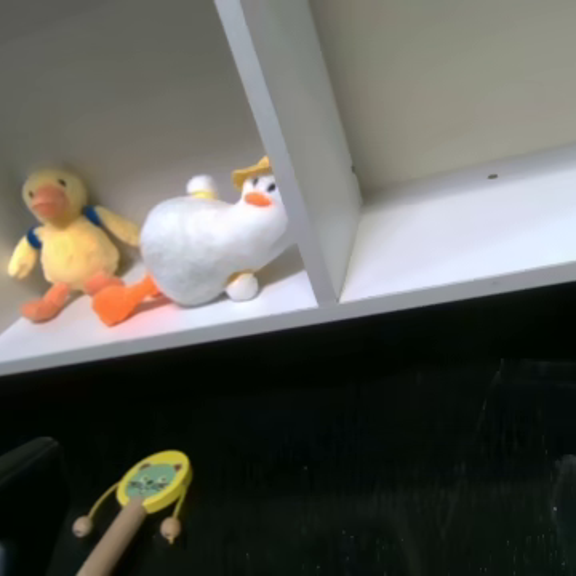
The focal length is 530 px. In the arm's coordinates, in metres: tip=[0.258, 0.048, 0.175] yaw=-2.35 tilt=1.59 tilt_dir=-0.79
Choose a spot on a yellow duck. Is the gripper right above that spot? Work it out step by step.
Yellow duck: pixel (80, 258)
Going straight down, the gripper lands: below the picture
Offset right in the picture ~ -0.234 m
Offset up in the picture ~ 0.338 m
Picture right, in the arm's axes = (cos(yaw), sin(yaw)) = (cos(-2.35), sin(-2.35)) = (-0.703, -0.711)
Picture up, in the arm's axes = (-sin(yaw), cos(yaw)) = (0.711, -0.703)
Move = offset right * picture right + offset up * picture up = -0.234 * (-0.703, -0.711) + 0.338 * (0.711, -0.703) = (0.405, -0.071) m
New position = tip + move = (0.258, 0.048) + (0.405, -0.071) = (0.663, -0.023) m
Length of the move = sqrt(0.405**2 + (-0.071)**2) = 0.411 m
Lined up (within 0.02 m)? 0.411 >= 0.02, so no
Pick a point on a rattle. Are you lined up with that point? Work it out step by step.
Rattle: pixel (154, 482)
Going straight down, the gripper lands: below the picture
Offset right in the picture ~ -0.166 m
Offset up in the picture ~ 0.172 m
Picture right, in the arm's axes = (cos(yaw), sin(yaw)) = (cos(-2.35), sin(-2.35)) = (-0.703, -0.711)
Picture up, in the arm's axes = (-sin(yaw), cos(yaw)) = (0.711, -0.703)
Move = offset right * picture right + offset up * picture up = -0.166 * (-0.703, -0.711) + 0.172 * (0.711, -0.703) = (0.239, -0.003) m
New position = tip + move = (0.258, 0.048) + (0.239, -0.003) = (0.497, 0.045) m
Length of the move = sqrt(0.239**2 + (-0.003)**2) = 0.239 m
Lined up (within 0.02 m)? 0.239 >= 0.02, so no
